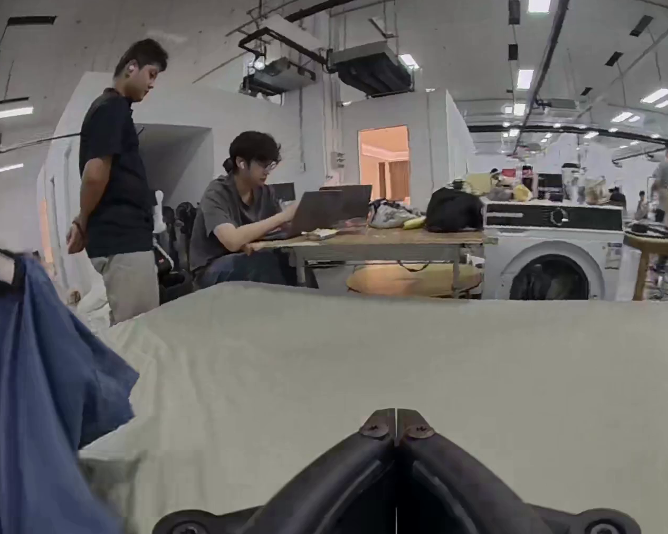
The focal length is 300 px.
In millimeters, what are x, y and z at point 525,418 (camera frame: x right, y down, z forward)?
(258, 213, 321)

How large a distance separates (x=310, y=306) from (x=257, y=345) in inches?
11.01

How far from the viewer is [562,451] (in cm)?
24.3

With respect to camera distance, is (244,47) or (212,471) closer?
(212,471)

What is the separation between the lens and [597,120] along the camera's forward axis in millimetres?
5132

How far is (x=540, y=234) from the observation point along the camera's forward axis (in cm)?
93.6

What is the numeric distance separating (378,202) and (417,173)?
4.930 metres

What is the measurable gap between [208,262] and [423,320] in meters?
1.159

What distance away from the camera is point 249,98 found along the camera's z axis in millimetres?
5112

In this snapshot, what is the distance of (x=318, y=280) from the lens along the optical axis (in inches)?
68.42

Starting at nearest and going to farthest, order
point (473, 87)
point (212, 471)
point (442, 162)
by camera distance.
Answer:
point (212, 471), point (442, 162), point (473, 87)

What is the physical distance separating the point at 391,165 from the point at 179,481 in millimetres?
6874

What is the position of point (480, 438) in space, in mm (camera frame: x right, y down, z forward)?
(179, 222, 309)

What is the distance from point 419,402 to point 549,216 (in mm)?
931

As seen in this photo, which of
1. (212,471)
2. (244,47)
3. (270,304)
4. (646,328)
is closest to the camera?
(212,471)

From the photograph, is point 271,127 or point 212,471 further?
point 271,127

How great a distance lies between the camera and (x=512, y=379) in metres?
0.415

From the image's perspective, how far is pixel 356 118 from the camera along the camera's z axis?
237.23 inches

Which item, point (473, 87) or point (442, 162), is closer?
point (442, 162)

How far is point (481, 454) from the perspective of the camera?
0.284 metres

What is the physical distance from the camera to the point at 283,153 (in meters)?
5.920

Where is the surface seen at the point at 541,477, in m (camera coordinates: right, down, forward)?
(0.219, 0.239, 0.220)

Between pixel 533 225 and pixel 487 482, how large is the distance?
3.795 feet
